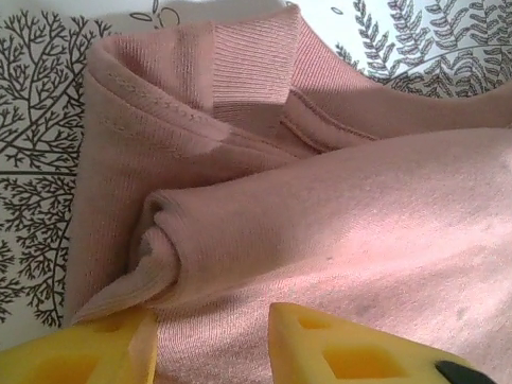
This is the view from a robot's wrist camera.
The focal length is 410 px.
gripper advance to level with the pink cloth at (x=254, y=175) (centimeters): 1.4
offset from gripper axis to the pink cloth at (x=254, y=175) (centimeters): 1.0 right and 3.0 up
